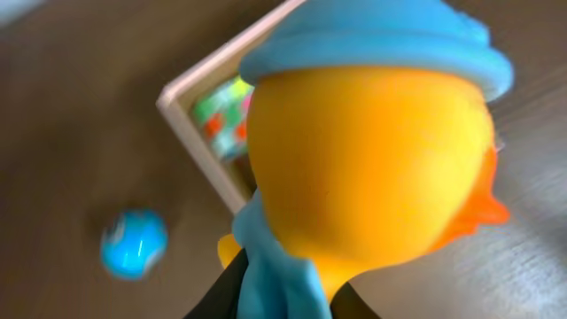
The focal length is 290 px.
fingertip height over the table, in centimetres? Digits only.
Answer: 22.3
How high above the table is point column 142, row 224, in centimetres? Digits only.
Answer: 4.8
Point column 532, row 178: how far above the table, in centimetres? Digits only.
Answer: 0.0
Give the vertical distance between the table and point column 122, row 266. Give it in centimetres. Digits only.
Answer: 5.1
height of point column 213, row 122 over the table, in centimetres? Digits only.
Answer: 6.2
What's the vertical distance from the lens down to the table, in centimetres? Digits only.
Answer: 31.9
